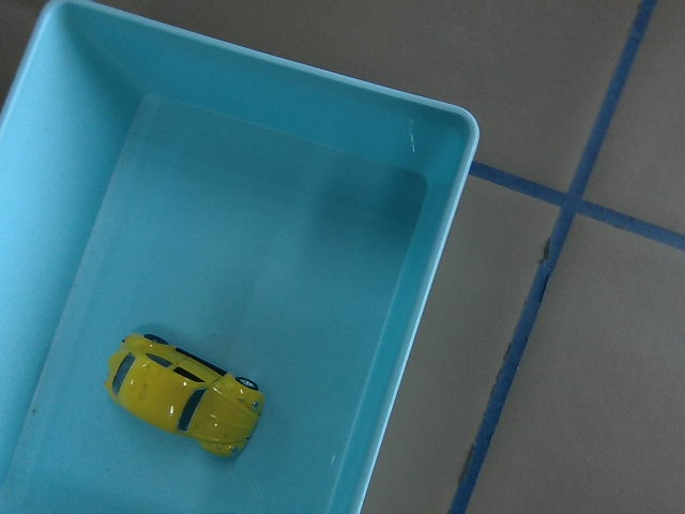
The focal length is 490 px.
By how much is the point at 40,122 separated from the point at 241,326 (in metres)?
0.17

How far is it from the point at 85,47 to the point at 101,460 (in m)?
0.27

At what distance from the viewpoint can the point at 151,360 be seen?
31.3cm

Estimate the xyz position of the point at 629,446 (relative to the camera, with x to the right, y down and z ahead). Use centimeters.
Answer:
(18.9, 12.6, 32.7)

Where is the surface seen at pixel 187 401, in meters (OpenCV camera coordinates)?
(-0.097, 0.091, 0.308)

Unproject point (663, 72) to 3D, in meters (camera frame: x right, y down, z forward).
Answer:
(0.224, -0.129, 0.346)

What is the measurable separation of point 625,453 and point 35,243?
0.41 metres

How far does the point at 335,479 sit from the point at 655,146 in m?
0.32

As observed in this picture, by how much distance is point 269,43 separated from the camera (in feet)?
1.20

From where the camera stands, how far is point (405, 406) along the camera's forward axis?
337 millimetres

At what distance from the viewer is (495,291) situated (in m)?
0.34

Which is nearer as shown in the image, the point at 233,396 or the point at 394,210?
the point at 233,396

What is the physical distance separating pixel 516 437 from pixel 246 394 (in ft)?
0.60

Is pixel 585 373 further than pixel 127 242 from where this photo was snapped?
No

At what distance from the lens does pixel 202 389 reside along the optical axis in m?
0.31

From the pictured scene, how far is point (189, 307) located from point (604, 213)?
29.6cm

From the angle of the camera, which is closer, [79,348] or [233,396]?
[233,396]

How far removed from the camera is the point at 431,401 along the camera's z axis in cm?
33.6

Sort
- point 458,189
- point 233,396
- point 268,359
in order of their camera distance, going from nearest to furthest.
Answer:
point 458,189
point 233,396
point 268,359

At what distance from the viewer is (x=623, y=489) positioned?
0.33 metres

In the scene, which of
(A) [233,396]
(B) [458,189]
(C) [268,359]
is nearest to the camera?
(B) [458,189]

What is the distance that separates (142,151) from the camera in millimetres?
362

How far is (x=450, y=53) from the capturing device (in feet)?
1.17
